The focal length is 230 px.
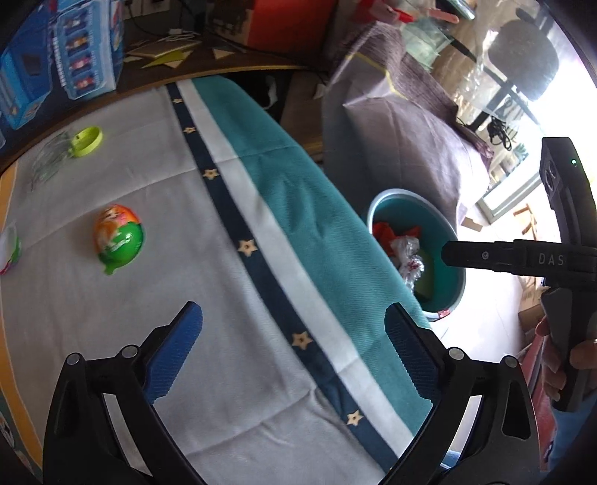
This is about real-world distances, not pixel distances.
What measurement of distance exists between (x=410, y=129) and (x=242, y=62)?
374 mm

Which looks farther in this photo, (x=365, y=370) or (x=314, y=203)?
(x=314, y=203)

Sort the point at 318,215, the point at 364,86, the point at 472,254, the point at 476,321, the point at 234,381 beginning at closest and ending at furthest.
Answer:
1. the point at 472,254
2. the point at 234,381
3. the point at 318,215
4. the point at 364,86
5. the point at 476,321

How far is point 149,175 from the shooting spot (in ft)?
0.66

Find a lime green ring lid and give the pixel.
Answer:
(88, 141)

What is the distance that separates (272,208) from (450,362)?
0.636ft

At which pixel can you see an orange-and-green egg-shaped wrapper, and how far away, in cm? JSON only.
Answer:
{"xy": [118, 239], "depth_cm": 14.9}

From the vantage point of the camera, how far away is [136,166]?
20.3 cm

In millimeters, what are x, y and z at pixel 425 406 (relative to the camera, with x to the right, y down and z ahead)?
(139, 172, 163)

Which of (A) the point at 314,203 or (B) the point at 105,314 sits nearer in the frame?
(B) the point at 105,314

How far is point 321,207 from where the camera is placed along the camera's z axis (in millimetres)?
237

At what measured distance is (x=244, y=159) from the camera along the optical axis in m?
0.24

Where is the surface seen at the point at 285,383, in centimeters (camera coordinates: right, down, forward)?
(-0.5, 10.9, 15.3)

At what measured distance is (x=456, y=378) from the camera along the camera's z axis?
0.05 meters

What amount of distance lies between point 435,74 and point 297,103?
76.7 centimetres

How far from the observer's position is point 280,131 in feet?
0.92

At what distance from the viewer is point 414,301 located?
0.22 metres

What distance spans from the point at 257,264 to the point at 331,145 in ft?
1.37

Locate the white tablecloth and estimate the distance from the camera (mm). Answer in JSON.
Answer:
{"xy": [149, 299], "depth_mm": 155}

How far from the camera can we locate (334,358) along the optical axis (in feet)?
0.56
